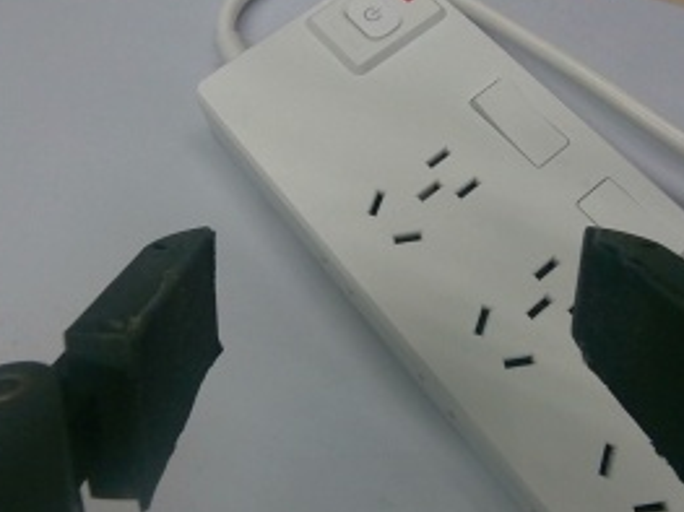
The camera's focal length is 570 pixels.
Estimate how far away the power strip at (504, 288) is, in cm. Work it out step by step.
True size ≈ 8.7 cm
Opposite edges: (419, 384), (621, 160)
Size in pixels = √((621 − 419)² + (384 − 160)²) = 302 px
Distance from the camera = focal length × true size / size in pixels = 570 × 8.7 / 302 = 16.4 cm
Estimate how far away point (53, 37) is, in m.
0.223
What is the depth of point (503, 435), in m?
0.140
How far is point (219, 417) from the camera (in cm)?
16.8
